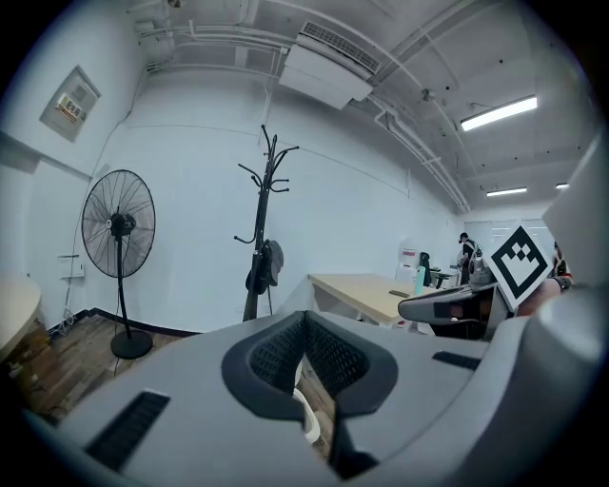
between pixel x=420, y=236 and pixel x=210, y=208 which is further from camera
Pixel x=420, y=236.
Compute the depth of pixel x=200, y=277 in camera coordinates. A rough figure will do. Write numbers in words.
One hundred fifteen centimetres.
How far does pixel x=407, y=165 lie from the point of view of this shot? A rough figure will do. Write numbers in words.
Two hundred forty-two centimetres.
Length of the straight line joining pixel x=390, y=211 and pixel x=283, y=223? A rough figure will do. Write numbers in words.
One hundred seventy-eight centimetres.
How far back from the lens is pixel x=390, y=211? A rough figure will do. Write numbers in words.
Two hundred thirteen centimetres.
